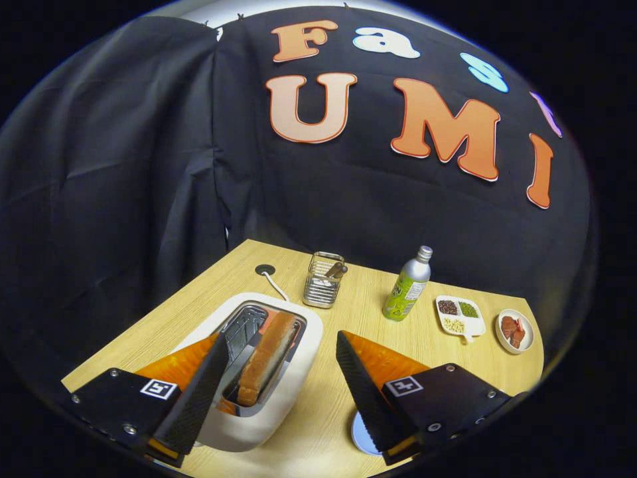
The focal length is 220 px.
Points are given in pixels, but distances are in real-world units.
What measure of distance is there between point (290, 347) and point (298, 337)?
0.67 inches

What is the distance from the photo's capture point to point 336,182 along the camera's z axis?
700mm

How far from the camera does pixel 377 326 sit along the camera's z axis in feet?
1.399

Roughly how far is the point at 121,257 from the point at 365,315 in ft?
2.408

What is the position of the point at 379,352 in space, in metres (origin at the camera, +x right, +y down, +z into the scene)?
(0.039, 0.075, 0.108)

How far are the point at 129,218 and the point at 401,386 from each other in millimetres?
757

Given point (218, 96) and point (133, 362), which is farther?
point (218, 96)

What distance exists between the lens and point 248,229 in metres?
0.958

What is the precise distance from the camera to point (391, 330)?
41.8 cm

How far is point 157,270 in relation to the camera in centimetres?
64.5

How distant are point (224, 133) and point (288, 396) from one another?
0.932m

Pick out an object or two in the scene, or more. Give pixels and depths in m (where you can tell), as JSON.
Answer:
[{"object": "green-labelled metal bottle", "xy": [408, 287], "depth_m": 0.404}, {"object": "white toaster", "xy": [286, 392], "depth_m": 0.130}, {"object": "wire basket", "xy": [323, 280]}, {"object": "wooden table", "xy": [376, 338]}]

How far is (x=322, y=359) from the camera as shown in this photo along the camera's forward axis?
0.326 m

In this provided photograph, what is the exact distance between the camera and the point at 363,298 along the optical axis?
51.4 centimetres

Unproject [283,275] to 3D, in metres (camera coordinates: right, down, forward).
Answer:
(-0.089, 0.109, 0.551)

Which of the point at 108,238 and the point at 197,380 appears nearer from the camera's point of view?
the point at 197,380

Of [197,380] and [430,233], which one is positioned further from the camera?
[430,233]

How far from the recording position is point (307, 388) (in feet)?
0.867
